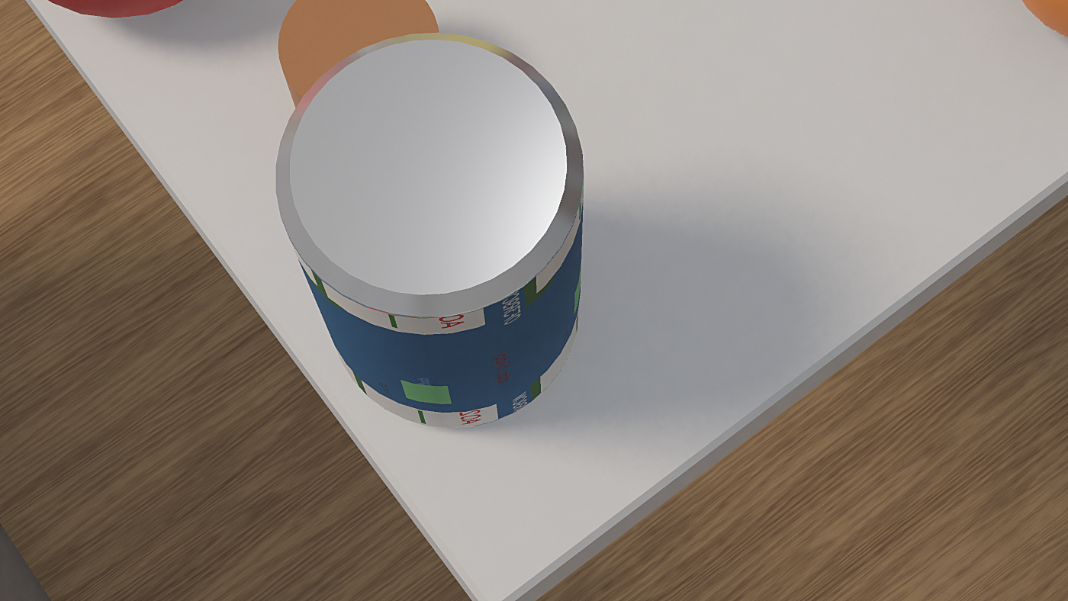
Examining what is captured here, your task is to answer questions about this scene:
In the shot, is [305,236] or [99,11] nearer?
[305,236]

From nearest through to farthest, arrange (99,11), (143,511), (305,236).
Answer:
(305,236) < (99,11) < (143,511)

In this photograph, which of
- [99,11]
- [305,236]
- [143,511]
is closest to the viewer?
[305,236]

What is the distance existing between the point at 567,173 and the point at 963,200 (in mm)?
168

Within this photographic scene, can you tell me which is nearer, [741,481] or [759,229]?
[759,229]

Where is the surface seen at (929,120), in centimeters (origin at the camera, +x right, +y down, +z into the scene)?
(12.2, -5.6, 52.4)

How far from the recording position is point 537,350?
45.2cm

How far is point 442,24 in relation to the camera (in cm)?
53.8

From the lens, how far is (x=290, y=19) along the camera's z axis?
19.70 inches

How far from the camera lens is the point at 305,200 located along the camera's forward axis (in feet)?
1.311

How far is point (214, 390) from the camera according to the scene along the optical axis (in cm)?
132.3

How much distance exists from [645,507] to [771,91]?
136 millimetres

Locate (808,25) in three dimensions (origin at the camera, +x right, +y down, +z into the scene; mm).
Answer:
(87, -87, 536)

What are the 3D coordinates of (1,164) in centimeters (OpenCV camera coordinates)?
(-43.6, -11.2, 138.9)

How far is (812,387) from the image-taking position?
0.522 metres

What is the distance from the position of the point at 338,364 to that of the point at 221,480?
82.7 centimetres

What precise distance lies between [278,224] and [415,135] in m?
0.123

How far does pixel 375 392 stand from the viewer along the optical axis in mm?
478

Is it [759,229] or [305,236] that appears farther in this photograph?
[759,229]

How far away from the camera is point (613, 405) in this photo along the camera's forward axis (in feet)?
1.627

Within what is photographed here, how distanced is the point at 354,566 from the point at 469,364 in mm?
871

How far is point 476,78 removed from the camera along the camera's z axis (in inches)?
16.11

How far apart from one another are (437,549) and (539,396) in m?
0.054
